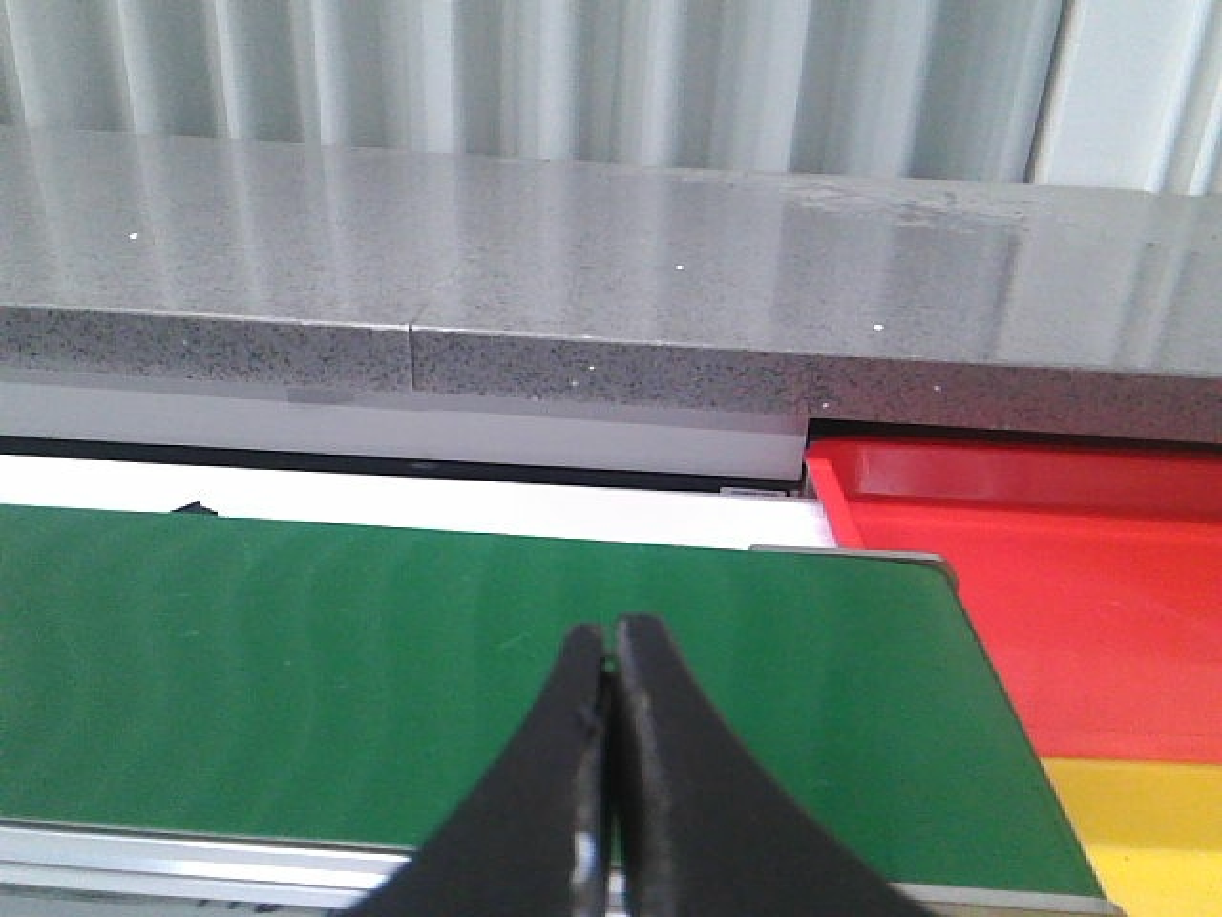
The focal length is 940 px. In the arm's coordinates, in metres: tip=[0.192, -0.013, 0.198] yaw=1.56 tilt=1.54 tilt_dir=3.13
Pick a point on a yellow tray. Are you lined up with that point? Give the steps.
Yellow tray: pixel (1146, 824)
Going straight down, the gripper lands: below the picture
Gap right in the picture ≈ 0.191 m
Gap up in the picture ≈ 0.158 m
Picture right, in the arm's axes = (cos(yaw), sin(yaw)) = (cos(1.56), sin(1.56)) = (0.011, 1.000)
Picture up, in the arm's axes = (-sin(yaw), cos(yaw)) = (-1.000, 0.011)
Move = gap right × picture right + gap up × picture up = 0.191 × (0.011, 1.000) + 0.158 × (-1.000, 0.011) = (-0.156, 0.193) m
Goal = tip + move = (0.192, -0.013) + (-0.156, 0.193) = (0.036, 0.180) m
Distance to move = √((-0.156)² + 0.193²) = 0.248 m
Lined up (within 0.02 m)? 0.248 ≥ 0.02, so no
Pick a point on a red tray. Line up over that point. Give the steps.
Red tray: pixel (1070, 575)
Going straight down, the gripper lands: below the picture
Gap right in the picture ≈ 0.242 m
Gap up in the picture ≈ 0.331 m
Picture right, in the arm's axes = (cos(yaw), sin(yaw)) = (cos(1.56), sin(1.56)) = (0.011, 1.000)
Picture up, in the arm's axes = (-sin(yaw), cos(yaw)) = (-1.000, 0.011)
Move = gap right × picture right + gap up × picture up = 0.242 × (0.011, 1.000) + 0.331 × (-1.000, 0.011) = (-0.328, 0.246) m
Goal = tip + move = (0.192, -0.013) + (-0.328, 0.246) = (-0.136, 0.233) m
Distance to move = √((-0.328)² + 0.246²) = 0.410 m
Lined up already (within 0.02 m)? 0.410 ≥ 0.02, so no
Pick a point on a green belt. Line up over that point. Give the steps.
Green belt: pixel (384, 669)
Going straight down, the gripper lands: below the picture
Gap right in the picture ≈ -0.068 m
Gap up in the picture ≈ 0.148 m
Picture right, in the arm's axes = (cos(yaw), sin(yaw)) = (cos(1.56), sin(1.56)) = (0.011, 1.000)
Picture up, in the arm's axes = (-sin(yaw), cos(yaw)) = (-1.000, 0.011)
Move = gap right × picture right + gap up × picture up = -0.068 × (0.011, 1.000) + 0.148 × (-1.000, 0.011) = (-0.149, -0.066) m
Goal = tip + move = (0.192, -0.013) + (-0.149, -0.066) = (0.043, -0.079) m
Distance to move = √((-0.149)² + (-0.066)²) = 0.163 m
Lined up already (within 0.02 m)? 0.163 ≥ 0.02, so no
